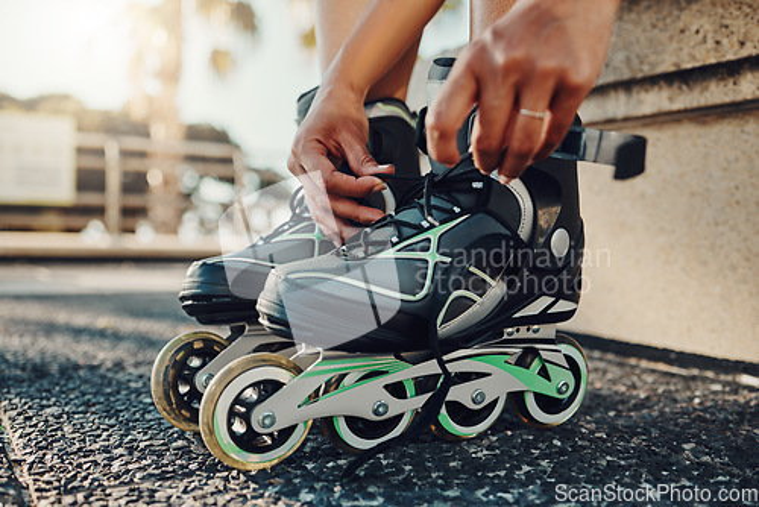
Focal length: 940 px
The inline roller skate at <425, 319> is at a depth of 629 millimetres.
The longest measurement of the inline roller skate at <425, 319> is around 360 millimetres.
